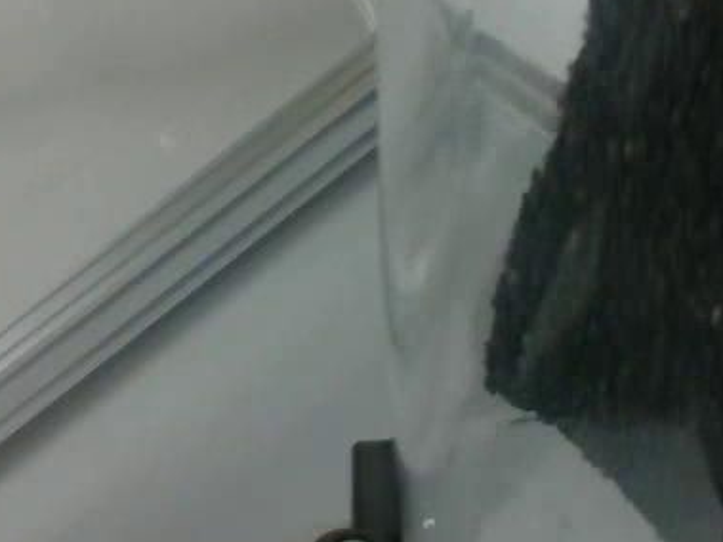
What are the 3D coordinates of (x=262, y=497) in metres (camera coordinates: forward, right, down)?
(0.829, -0.071, 0.163)

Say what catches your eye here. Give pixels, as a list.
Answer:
- jar (680, 170)

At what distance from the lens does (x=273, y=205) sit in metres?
1.038

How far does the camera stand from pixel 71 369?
3.417 ft

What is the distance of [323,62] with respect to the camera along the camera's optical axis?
3.773 feet

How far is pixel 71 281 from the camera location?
1046mm

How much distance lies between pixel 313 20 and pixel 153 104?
0.197 metres

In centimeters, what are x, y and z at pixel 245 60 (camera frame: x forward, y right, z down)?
(123.3, -12.4, -22.5)

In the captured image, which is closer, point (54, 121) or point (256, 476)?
point (256, 476)

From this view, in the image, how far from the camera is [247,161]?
1047mm

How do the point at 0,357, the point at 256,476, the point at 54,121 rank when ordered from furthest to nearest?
the point at 54,121, the point at 0,357, the point at 256,476

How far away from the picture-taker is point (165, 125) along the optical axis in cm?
121.6

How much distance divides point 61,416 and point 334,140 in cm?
34.2

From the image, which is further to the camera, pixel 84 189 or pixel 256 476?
pixel 84 189

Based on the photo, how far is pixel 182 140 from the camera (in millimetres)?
1183

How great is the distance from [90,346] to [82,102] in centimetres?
39.6

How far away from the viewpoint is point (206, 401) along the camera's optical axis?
928 mm

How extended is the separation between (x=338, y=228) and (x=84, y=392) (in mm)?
267
